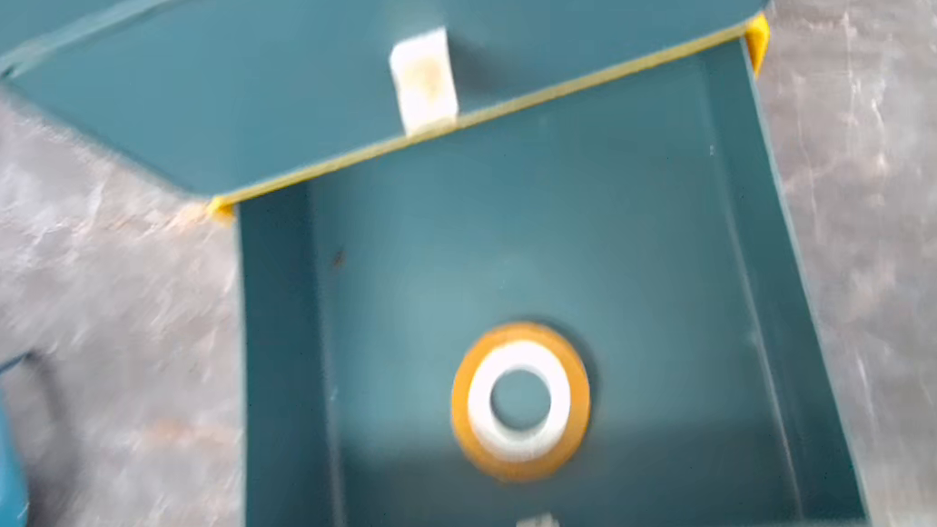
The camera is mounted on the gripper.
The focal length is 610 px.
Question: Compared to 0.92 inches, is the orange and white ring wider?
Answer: Yes

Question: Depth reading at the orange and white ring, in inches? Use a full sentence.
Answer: Looking through the camera, the orange and white ring is about 9.4 inches away.

